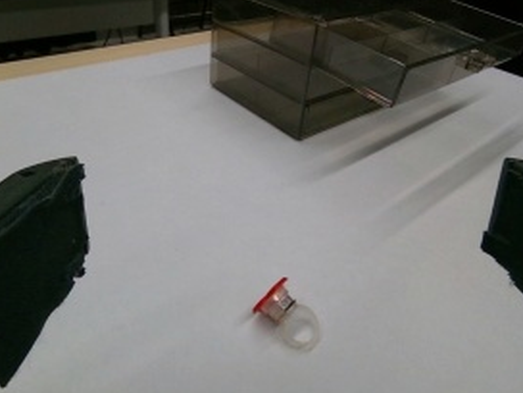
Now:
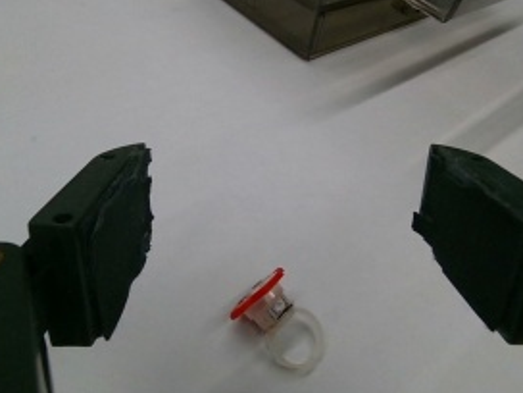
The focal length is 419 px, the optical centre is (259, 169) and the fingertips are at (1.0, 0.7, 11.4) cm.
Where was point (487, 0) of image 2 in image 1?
[421, 91]
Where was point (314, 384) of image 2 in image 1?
[314, 357]
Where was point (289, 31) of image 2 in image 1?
[284, 120]
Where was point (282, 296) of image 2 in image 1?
[287, 295]
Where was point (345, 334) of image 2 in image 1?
[336, 324]
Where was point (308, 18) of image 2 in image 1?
[297, 109]
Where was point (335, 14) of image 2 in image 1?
[317, 105]
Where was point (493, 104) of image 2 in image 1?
[446, 166]
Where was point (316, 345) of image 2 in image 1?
[315, 331]
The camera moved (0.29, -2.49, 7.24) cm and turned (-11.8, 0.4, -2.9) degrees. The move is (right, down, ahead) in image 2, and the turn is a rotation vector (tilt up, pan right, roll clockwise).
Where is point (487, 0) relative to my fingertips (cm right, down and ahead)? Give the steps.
In image 1: (421, 91)
Lens distortion: small
Without the rotation = (421, 91) rotated by (11.8, -0.4, 2.9) degrees = (434, 6)
Disparity in x = 434 - 487 = -53 px
Pixels from centre = 434 - 259 = 175 px
Depth = (focal length · move right - pixels from centre · move ahead) / disparity = (419 · 0.29 - 175 · 7.24) / (-53) = (121.51 - 1267) / (-53) = -1145.49 / (-53) = 21.6 cm
Right of the camera = (x - centre x) · depth / focal length = (487 - 259) · 21.6 / 419 = 11.8 cm
Down from the camera = (y - centre y) · depth / focal length = (0 - 169) · 21.6 / 419 = -8.7 cm
From the fingertips = (right, down, depth) - fingertips = (11.8, -8.7, 21.6) - (1.0, 0.7, 11.4) = (10.8, -9.4, 10.2) cm
If I closed now, would that point be between the fingertips? no
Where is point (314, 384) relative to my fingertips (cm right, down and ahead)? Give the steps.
In image 1: (314, 357)
Lens distortion: small
Without the rotation = (314, 357) rotated by (11.8, -0.4, 2.9) degrees = (301, 263)
Disparity in y = 263 - 384 = -121 px
Pixels from centre = 263 - 169 = 94 px
Depth = (focal length · move down - pixels from centre · move ahead) / disparity = (419 · (-2.49) - 94 · 7.24) / (-121) = (-1043.31 - 680.56) / (-121) = -1723.87 / (-121) = 14.2 cm
Right of the camera = (x - centre x) · depth / focal length = (314 - 259) · 14.2 / 419 = 1.9 cm
Down from the camera = (y - centre y) · depth / focal length = (384 - 169) · 14.2 / 419 = 7.3 cm
From the fingertips = (right, down, depth) - fingertips = (1.9, 7.3, 14.2) - (1.0, 0.7, 11.4) = (0.9, 6.6, 2.8) cm
If I closed now, would that point be between the fingertips? no
